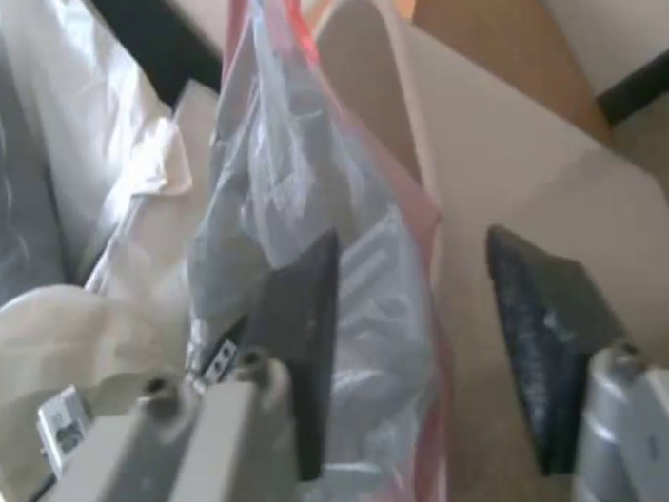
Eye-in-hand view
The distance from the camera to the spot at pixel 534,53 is 56 centimeters.
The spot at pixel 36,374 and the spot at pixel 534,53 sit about 57 centimeters from each other.
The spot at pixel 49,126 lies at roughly 74 centimeters from the camera.
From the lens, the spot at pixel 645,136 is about 66 centimeters away.
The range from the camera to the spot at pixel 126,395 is 43 centimeters.
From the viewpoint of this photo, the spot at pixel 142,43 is 80 centimeters away.
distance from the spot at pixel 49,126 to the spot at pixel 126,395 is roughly 46 centimeters
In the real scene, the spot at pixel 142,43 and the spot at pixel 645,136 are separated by 81 centimeters, point to point.
